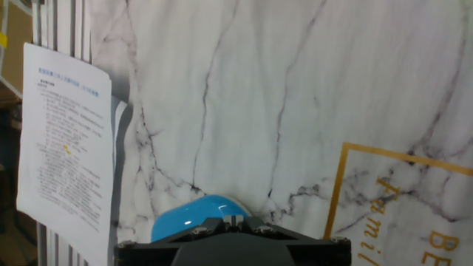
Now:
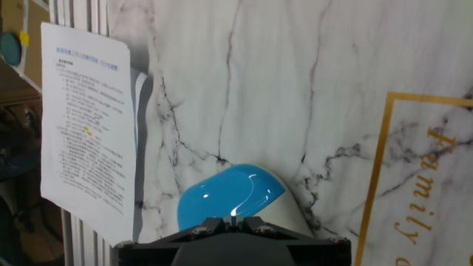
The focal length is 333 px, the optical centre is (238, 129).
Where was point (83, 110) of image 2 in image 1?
[63, 130]
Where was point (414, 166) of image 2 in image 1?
[365, 209]
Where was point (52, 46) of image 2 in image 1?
[34, 66]
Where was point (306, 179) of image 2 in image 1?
[271, 212]
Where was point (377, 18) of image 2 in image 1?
[335, 77]
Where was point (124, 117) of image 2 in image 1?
[103, 140]
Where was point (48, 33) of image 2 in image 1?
[31, 53]
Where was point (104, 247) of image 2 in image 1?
[79, 262]
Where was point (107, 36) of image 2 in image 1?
[89, 63]
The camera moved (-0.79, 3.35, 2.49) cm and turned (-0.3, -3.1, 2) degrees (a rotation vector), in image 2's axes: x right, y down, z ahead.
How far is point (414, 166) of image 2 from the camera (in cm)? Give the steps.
Match in image 1: (365, 209)
Lens distortion: small
With the camera's turn undone = (365, 209) rotated by (0.3, 3.1, -2) degrees = (389, 204)
Parallax in y = 204 − 166 = 38 px
Pixels from centre = 204 − 129 = 75 px
Depth = (focal length × move down − pixels from centre × move ahead) / parallax = (333 × 3.35 − 75 × 2.49) / 38 = (1115.55 − 186.75) / 38 = 928.8 / 38 = 24.4 cm
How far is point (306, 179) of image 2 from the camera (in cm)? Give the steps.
Match in image 1: (271, 212)
Lens distortion: small
With the camera's turn undone = (271, 212) rotated by (0.3, 3.1, -2) degrees = (292, 209)
Parallax in y = 209 − 179 = 30 px
Pixels from centre = 209 − 129 = 80 px
Depth = (focal length × move down − pixels from centre × move ahead) / parallax = (333 × 3.35 − 80 × 2.49) / 30 = (1115.55 − 199.2) / 30 = 916.35 / 30 = 30.5 cm
